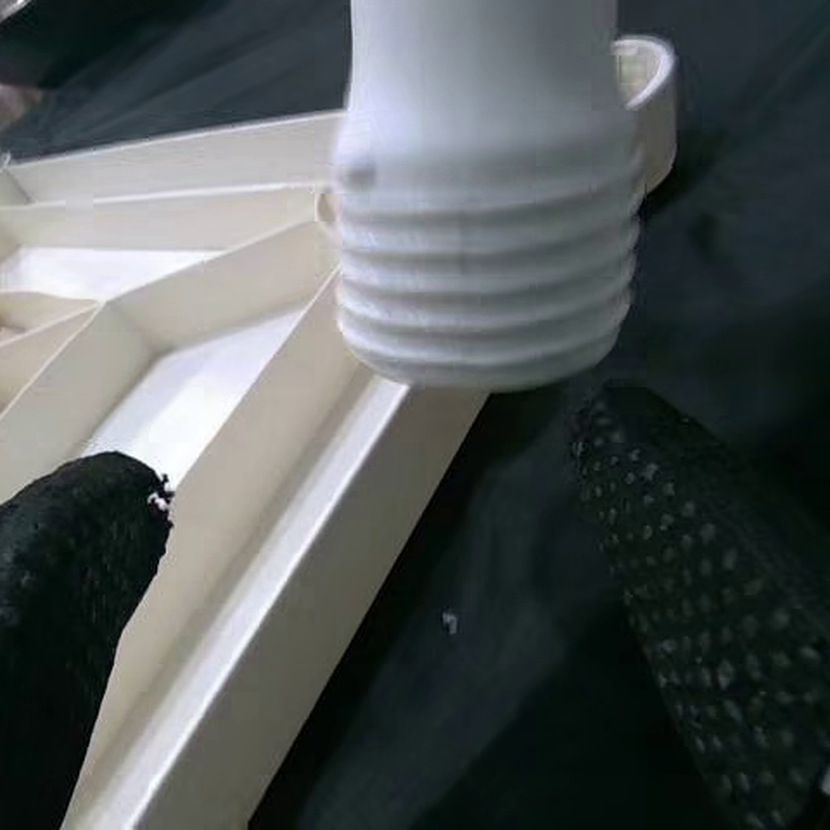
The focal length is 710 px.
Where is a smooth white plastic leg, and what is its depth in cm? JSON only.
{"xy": [490, 159], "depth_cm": 8.9}
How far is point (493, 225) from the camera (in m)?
0.091
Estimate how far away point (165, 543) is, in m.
0.101
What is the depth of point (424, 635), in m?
0.161
